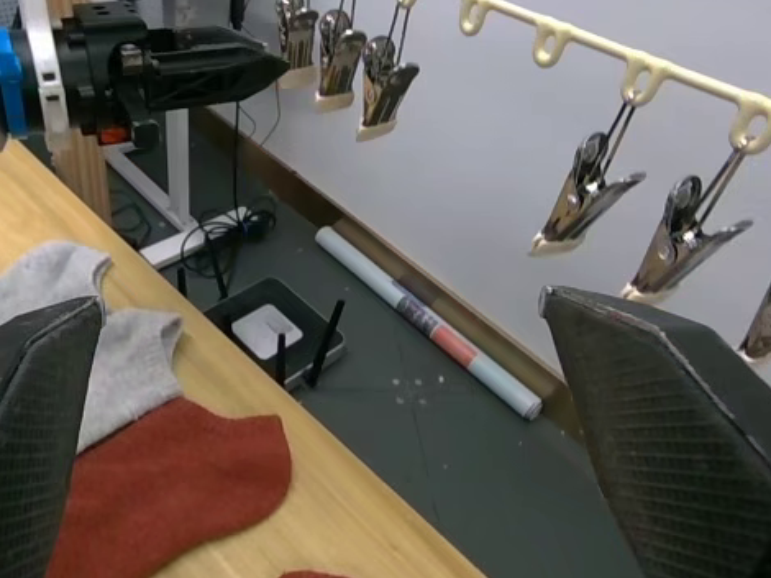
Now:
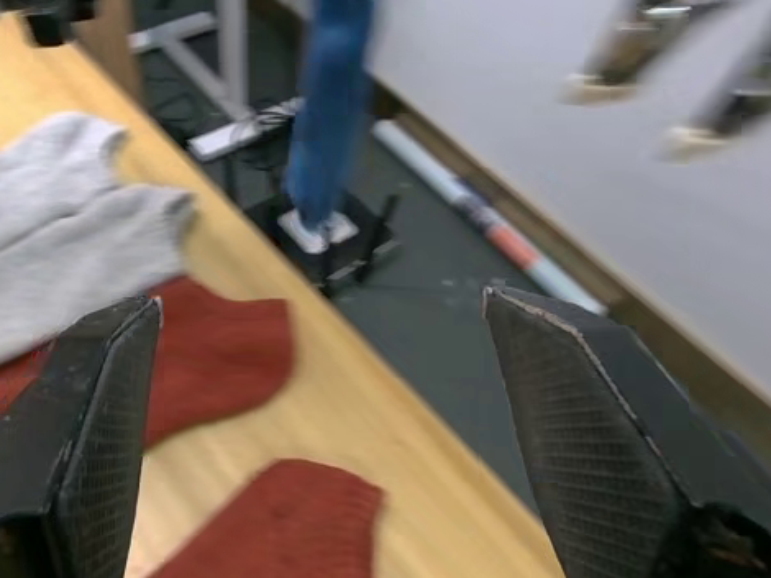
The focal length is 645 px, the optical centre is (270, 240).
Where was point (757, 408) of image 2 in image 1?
hidden
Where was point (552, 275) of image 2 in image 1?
[491, 370]
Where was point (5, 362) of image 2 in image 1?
hidden
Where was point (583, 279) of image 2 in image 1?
[517, 373]
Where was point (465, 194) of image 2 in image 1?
[406, 296]
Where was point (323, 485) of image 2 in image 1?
out of view
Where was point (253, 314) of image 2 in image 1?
[248, 431]
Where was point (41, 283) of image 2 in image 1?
hidden
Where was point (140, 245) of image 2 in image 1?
[136, 369]
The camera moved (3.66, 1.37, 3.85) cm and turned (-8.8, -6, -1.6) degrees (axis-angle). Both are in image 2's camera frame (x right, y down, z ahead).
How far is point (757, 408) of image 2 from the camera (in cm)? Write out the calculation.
Match in image 1: hidden, so can't triangulate
Depth by eye ≈ 96.3 cm
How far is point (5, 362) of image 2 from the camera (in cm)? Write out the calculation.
Match in image 1: hidden, so can't triangulate
Depth by eye ≈ 34.8 cm
